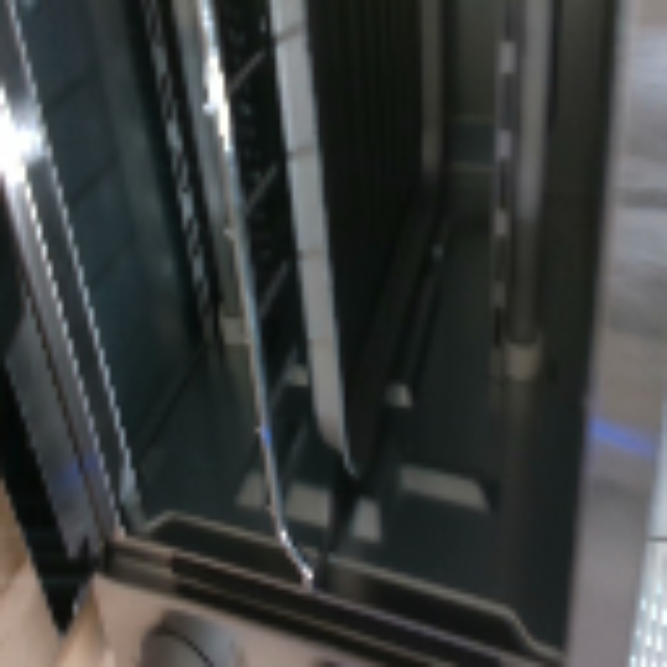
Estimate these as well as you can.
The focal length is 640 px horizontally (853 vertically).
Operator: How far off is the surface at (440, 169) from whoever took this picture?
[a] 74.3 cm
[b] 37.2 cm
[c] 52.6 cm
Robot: b
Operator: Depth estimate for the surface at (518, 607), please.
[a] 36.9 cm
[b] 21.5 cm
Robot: b
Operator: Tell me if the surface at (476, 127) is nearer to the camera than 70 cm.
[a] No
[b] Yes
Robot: b
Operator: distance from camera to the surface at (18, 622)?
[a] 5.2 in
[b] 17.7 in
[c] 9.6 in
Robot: c
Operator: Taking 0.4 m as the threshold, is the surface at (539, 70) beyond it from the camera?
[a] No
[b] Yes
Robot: a
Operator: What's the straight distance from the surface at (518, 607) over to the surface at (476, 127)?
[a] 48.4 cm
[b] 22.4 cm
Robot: b
